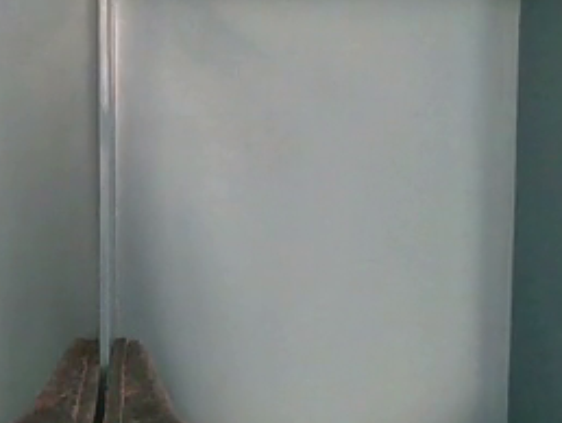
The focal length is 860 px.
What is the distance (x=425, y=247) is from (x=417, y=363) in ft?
0.069

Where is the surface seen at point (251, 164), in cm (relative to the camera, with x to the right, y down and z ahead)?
(-0.6, -0.8, 15.3)

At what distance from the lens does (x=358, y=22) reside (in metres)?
0.155

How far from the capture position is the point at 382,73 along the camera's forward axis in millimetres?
156

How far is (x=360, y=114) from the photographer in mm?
156

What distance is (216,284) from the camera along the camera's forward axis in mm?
153

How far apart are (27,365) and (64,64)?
0.175ft

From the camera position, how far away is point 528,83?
0.158m

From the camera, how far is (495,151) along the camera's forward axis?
161 millimetres

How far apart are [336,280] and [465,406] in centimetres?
3.4

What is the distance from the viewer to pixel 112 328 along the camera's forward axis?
139 millimetres

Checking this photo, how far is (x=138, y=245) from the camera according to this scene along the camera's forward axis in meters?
0.150

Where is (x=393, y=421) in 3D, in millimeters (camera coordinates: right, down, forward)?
(20, 39, 161)

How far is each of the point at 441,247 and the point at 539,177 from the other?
0.020 meters

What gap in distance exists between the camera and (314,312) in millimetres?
156

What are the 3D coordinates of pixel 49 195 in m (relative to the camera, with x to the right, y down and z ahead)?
(-0.041, -0.003, 0.146)

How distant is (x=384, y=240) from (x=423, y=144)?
18mm
